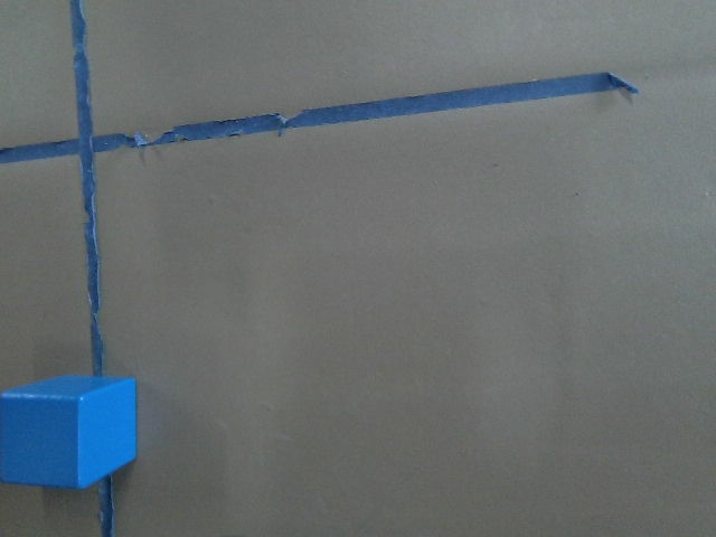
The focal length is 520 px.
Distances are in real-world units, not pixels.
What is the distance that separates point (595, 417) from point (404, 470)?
0.11 metres

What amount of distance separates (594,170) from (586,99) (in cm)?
3.9

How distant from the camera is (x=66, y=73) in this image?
32.4cm

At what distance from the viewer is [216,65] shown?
1.013ft

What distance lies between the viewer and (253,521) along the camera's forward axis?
30.4 cm

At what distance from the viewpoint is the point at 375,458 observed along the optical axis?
0.960ft

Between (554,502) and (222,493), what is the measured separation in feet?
0.62

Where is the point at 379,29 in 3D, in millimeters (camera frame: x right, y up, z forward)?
(12, 135, 293)

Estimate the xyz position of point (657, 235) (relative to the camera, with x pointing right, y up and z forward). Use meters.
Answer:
(0.156, 0.016, 0.270)

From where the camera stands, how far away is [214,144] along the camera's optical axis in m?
0.31

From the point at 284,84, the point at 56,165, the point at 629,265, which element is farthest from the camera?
the point at 56,165

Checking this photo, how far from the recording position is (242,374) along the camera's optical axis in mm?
305

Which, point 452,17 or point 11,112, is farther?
point 11,112

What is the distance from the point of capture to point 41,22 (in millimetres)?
327

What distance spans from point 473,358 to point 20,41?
34.4cm

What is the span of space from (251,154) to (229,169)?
0.051 ft

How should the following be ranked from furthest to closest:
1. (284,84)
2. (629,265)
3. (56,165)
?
(56,165), (284,84), (629,265)

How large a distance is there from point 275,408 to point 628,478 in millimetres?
195

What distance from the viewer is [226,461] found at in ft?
1.01

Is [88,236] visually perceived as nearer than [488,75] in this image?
No

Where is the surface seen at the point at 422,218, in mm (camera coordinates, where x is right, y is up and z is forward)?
(35, 27, 289)

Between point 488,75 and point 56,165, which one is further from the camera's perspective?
point 56,165

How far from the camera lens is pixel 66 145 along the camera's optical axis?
12.75 inches
